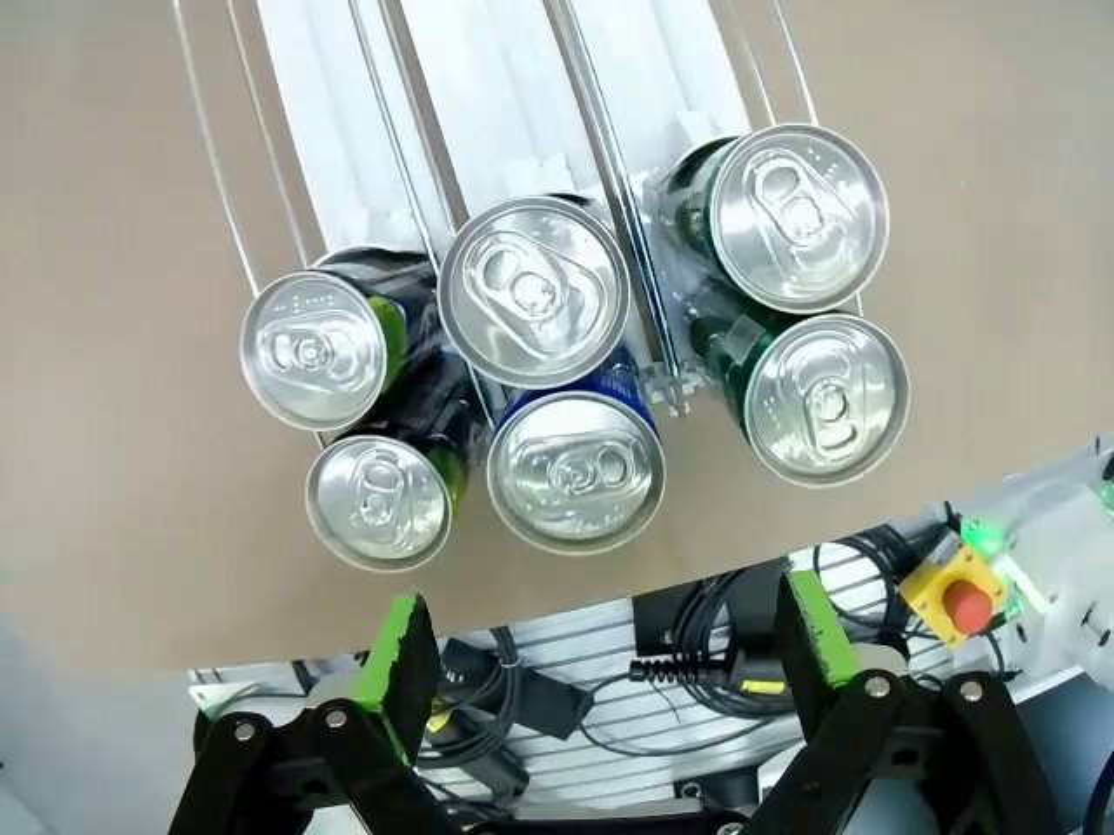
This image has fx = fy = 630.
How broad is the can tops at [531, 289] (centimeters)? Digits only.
5.0
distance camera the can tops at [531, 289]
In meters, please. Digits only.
0.162
